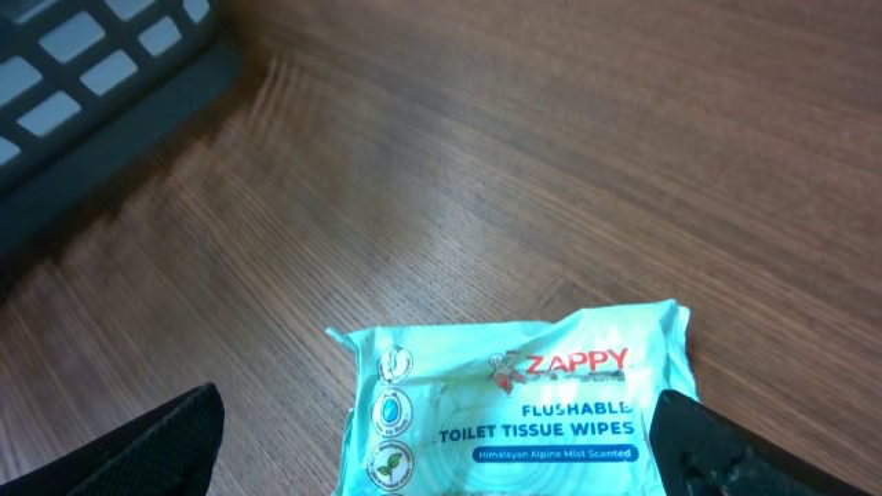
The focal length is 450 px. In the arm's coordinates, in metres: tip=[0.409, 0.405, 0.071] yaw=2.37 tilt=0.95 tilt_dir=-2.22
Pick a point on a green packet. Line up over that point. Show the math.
Green packet: at (503, 408)
Going straight down, the gripper lands at: (466, 439)
Offset right in the picture ≈ 0.013 m
Offset up in the picture ≈ 0.010 m
Picture right, in the arm's axes = (cos(yaw), sin(yaw)) = (cos(2.37), sin(2.37)) = (-0.717, 0.697)
Picture up, in the arm's axes = (-sin(yaw), cos(yaw)) = (-0.697, -0.717)
Move = offset right × picture right + offset up × picture up = 0.013 × (-0.717, 0.697) + 0.010 × (-0.697, -0.717) = (-0.016, 0.002) m
Goal = tip + move = (0.409, 0.405) + (-0.016, 0.002) = (0.393, 0.407) m
Length of the move = √((-0.016)² + 0.002²) = 0.016 m
Lined up before the move (within 0.02 m)? 0.016 < 0.02, so yes
